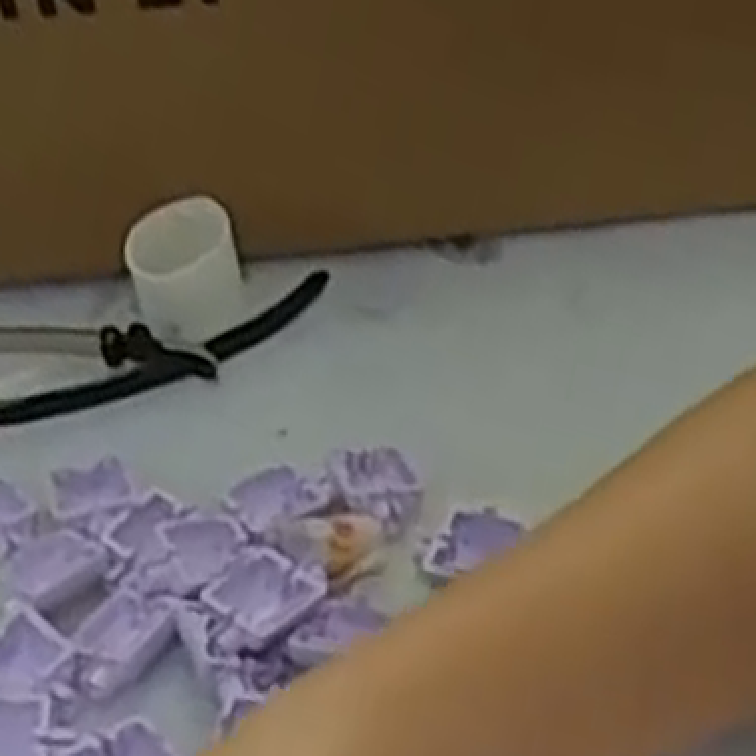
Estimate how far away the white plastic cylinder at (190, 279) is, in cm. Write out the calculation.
Edge pixels: (187, 196), (187, 345)
Actual span ~ 4.0 cm
Span in pixels = 345 - 196 = 149 px
Focal length ~ 1530 px
Depth = focal length * actual span / span in pixels = 1530 * 4.0 / 149 = 41.1 cm
